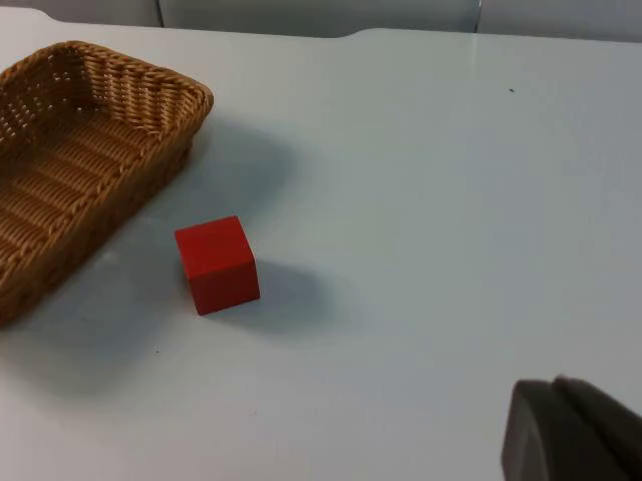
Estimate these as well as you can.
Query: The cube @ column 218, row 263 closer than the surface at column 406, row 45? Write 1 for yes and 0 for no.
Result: 1
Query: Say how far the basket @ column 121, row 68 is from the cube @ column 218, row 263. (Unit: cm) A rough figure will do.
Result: about 26 centimeters
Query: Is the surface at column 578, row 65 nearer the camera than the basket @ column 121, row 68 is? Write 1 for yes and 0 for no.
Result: 0
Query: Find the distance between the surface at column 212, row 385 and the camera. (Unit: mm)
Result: about 424 millimeters
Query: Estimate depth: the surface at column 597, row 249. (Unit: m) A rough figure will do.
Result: about 0.50 meters
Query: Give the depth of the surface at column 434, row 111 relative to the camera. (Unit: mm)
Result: about 628 millimeters
